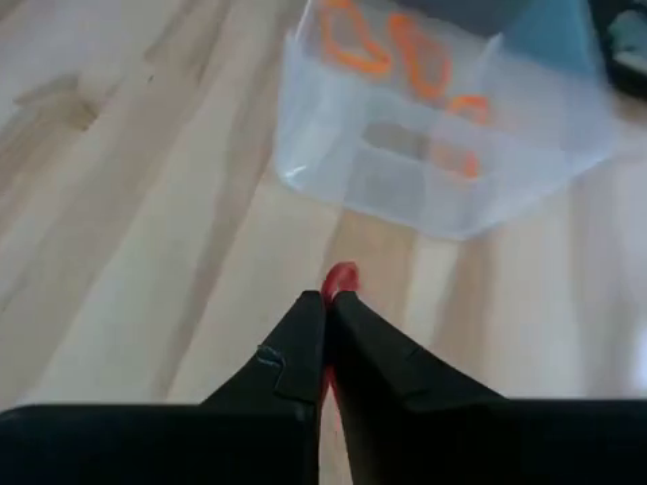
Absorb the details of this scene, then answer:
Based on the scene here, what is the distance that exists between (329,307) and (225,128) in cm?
16.8

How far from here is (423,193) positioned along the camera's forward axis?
0.212 meters

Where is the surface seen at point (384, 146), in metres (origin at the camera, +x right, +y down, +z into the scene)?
(0.026, -0.041, 0.188)

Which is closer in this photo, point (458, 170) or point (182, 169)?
point (458, 170)

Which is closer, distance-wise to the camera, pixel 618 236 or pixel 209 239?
pixel 209 239

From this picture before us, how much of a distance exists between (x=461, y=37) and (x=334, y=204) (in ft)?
0.646

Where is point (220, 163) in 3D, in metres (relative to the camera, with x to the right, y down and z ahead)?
(-0.054, -0.041, 0.225)

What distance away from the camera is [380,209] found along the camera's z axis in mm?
230

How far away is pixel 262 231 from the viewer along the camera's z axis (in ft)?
0.695

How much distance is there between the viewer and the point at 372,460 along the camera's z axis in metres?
0.074

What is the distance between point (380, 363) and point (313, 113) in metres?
0.135

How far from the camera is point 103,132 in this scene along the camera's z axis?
0.214m

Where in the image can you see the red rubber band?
[337, 282]

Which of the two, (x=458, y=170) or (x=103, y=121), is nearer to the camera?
(x=458, y=170)

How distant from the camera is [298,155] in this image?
8.20 inches

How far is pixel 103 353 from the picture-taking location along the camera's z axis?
166mm

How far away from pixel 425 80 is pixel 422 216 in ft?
0.390

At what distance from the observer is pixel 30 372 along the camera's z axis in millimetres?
155
